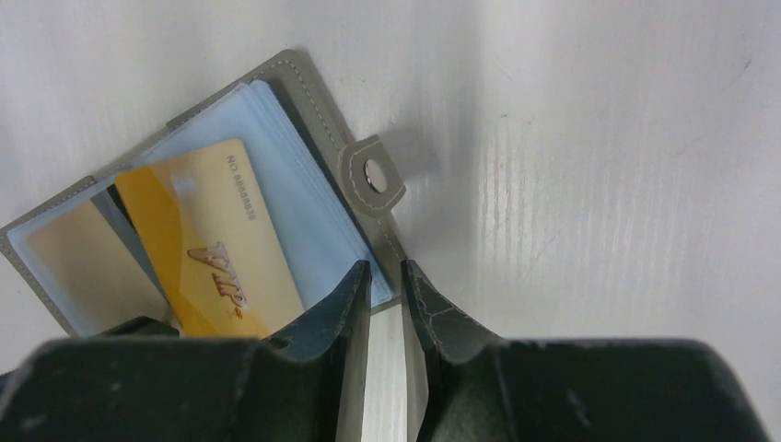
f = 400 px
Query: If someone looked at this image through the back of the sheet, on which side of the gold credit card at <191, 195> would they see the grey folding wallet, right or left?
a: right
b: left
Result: a: right
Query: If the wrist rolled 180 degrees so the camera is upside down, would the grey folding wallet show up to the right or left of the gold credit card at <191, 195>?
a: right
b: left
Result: a: right
